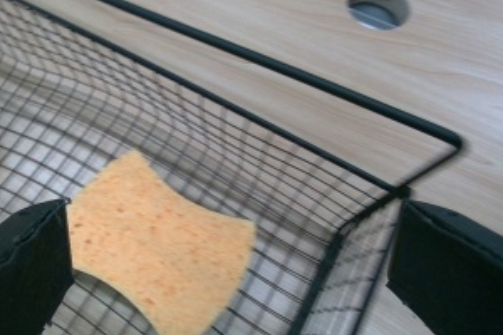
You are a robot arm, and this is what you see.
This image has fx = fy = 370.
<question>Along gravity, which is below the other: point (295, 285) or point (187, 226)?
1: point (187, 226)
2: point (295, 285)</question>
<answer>2</answer>
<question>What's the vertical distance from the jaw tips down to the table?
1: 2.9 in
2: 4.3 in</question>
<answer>2</answer>
